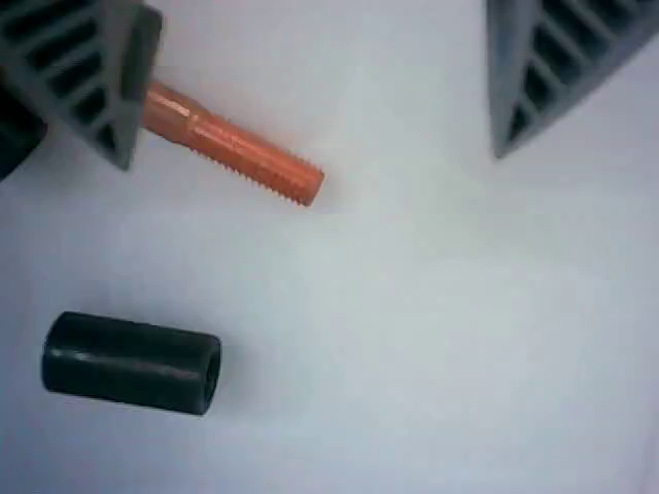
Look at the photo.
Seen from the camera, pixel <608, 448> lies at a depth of 18.4cm.
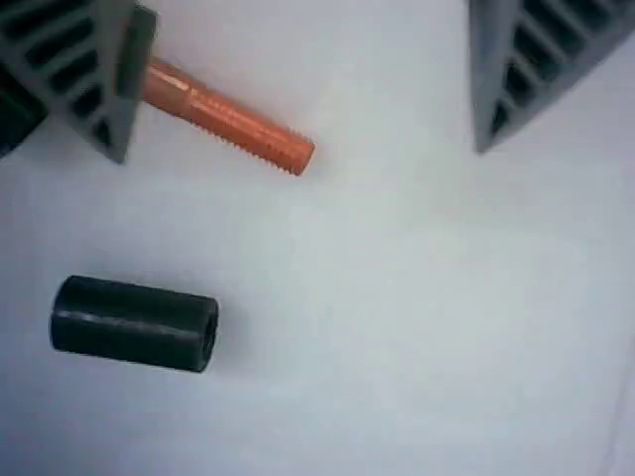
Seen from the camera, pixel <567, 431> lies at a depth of 19.4cm.
